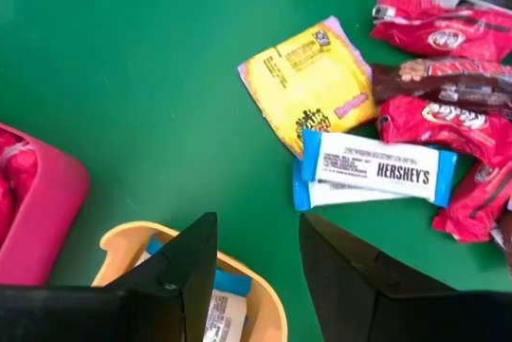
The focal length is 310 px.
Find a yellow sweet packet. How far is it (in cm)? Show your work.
Location: (307, 77)
Edge pixels: (264, 114), (363, 61)
Apparent size = √((363 − 264)² + (114 − 61)²) = 112 px
Physical size ≈ 7.6 cm
Distance = focal length × physical size / apparent size = 310 × 7.6 / 112 = 21.0 cm
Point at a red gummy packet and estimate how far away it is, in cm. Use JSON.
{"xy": [417, 120], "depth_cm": 18.0}
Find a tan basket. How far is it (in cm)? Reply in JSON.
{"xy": [124, 242], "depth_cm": 17.4}
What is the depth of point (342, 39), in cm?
20.9
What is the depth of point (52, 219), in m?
0.185
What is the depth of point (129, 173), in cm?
21.7
